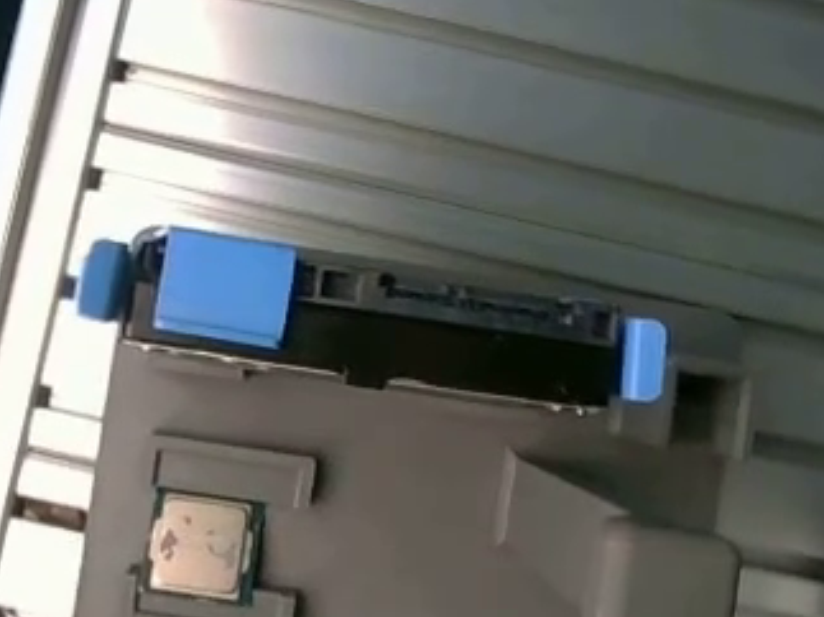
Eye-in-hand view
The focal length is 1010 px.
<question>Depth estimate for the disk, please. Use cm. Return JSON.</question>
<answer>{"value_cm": 20.7}</answer>
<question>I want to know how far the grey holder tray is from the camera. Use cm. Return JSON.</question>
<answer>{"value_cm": 35.2}</answer>
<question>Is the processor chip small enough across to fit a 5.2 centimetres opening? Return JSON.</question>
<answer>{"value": true}</answer>
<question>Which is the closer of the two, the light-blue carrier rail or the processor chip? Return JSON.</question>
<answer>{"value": "light-blue carrier rail"}</answer>
